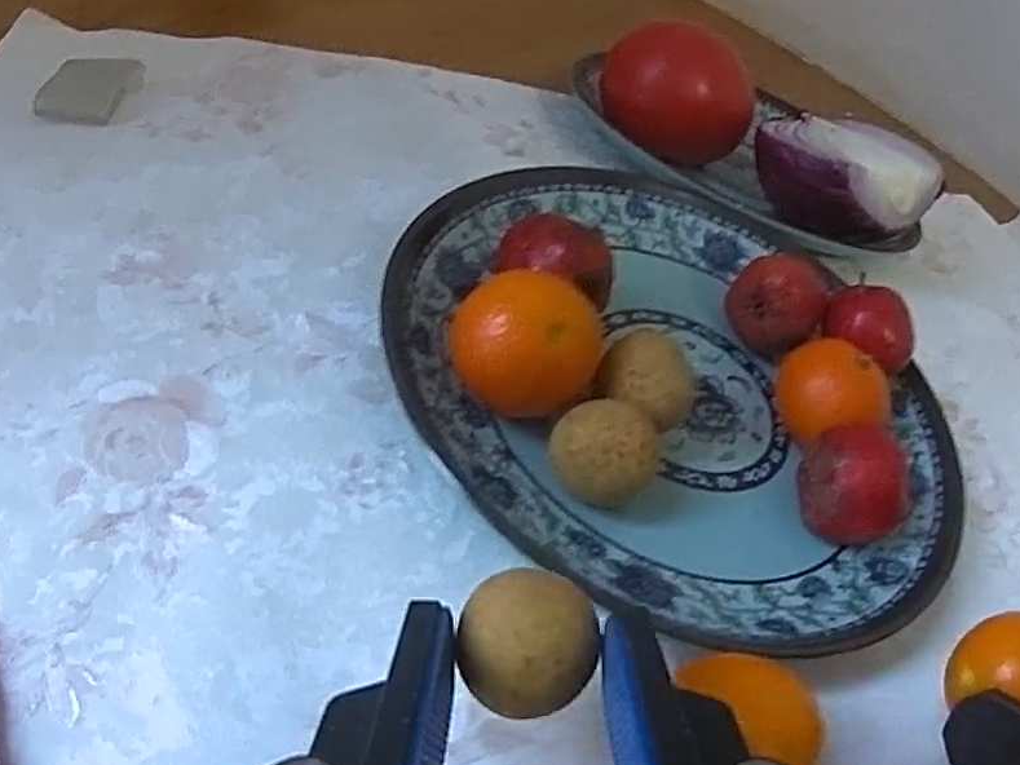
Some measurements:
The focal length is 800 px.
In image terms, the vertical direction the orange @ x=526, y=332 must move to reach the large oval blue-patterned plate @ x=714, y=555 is down.
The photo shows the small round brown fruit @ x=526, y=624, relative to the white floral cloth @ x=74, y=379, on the right.
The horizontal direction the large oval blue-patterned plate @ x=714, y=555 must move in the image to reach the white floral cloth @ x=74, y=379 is left.
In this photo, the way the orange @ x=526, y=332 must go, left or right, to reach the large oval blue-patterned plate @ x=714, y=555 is right.
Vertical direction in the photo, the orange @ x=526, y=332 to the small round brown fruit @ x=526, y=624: down.
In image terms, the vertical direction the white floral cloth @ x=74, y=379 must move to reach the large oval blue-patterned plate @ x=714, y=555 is down.
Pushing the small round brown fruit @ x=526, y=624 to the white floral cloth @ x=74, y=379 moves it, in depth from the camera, farther
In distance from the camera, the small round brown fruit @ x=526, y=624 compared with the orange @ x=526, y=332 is closer.
